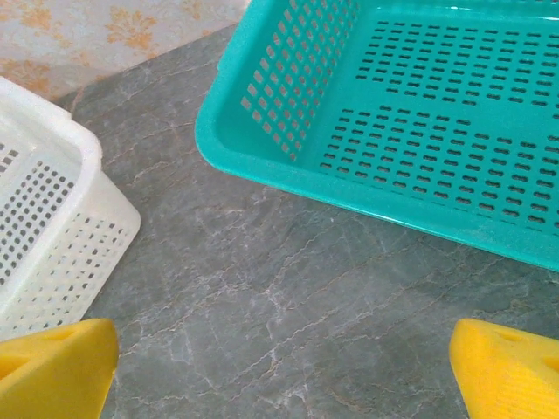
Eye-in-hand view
What planar nudge makes the fingers point straight at the teal basket near 408,113?
=> right by 10.3 centimeters; up by 1.9 centimeters
Test item: indicate whether the white basket near 68,224 is located left or right of the gripper.
=> left
How far must I push the gripper forward so the fingertips line up with the white basket near 68,224?
=> approx. 11.4 centimeters
